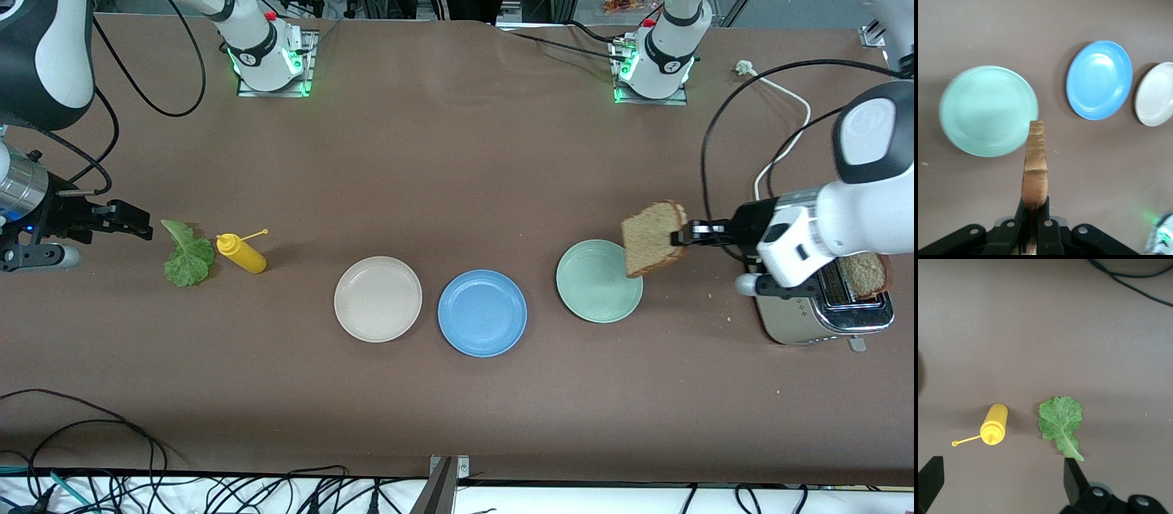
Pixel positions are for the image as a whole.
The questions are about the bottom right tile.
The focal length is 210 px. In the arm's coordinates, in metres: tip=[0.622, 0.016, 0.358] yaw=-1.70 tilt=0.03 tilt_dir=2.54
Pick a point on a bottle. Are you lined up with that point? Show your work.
Bottle: at (994, 424)
Spot straight below the gripper: (1015, 391)
Error right in the image ~ -0.035 m
Error up in the image ~ -0.040 m
Image right, in the arm's axes = (cos(yaw), sin(yaw)) = (cos(-1.70), sin(-1.70)) = (-0.129, -0.992)
Image up, in the arm's axes = (-sin(yaw), cos(yaw)) = (0.992, -0.129)
Move = error right * image right + error up * image up = -0.035 * (-0.129, -0.992) + (-0.040) * (0.992, -0.129) = (-0.035, 0.040) m
New position = tip + move = (0.622, 0.016) + (-0.035, 0.040) = (0.587, 0.056) m
Distance to move = sqrt((-0.035)**2 + 0.040**2) = 0.053 m
Lined up (within 0.02 m)? 0.053 >= 0.02, so no
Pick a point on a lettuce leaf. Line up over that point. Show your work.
Lettuce leaf: at (1062, 420)
Spot straight below the gripper: (1015, 391)
Error right in the image ~ 0.114 m
Error up in the image ~ -0.070 m
Image right, in the arm's axes = (cos(yaw), sin(yaw)) = (cos(-1.70), sin(-1.70)) = (-0.129, -0.992)
Image up, in the arm's axes = (-sin(yaw), cos(yaw)) = (0.992, -0.129)
Move = error right * image right + error up * image up = 0.114 * (-0.129, -0.992) + (-0.070) * (0.992, -0.129) = (-0.084, -0.104) m
New position = tip + move = (0.622, 0.016) + (-0.084, -0.104) = (0.538, -0.088) m
Distance to move = sqrt((-0.084)**2 + (-0.104)**2) = 0.134 m
Lined up before moving (within 0.02 m)? 0.134 >= 0.02, so no
